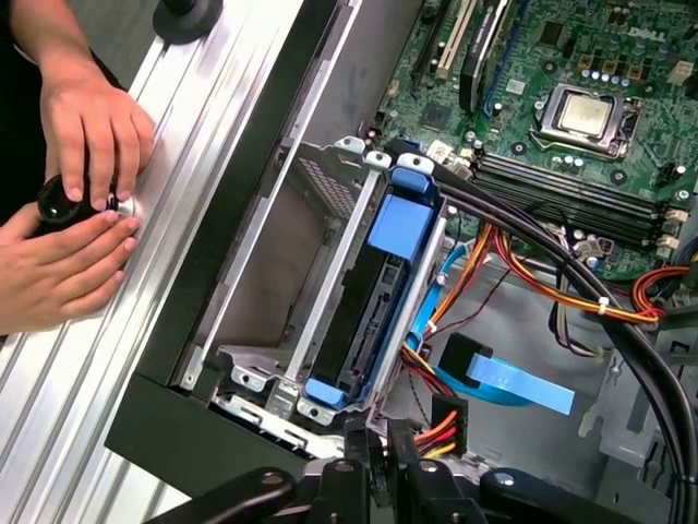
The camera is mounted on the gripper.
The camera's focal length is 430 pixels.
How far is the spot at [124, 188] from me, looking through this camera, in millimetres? 396 millimeters.
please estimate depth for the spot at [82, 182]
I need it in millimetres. 378 millimeters.
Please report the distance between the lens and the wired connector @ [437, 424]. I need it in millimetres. 185 millimeters.
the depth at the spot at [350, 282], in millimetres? 204 millimeters.
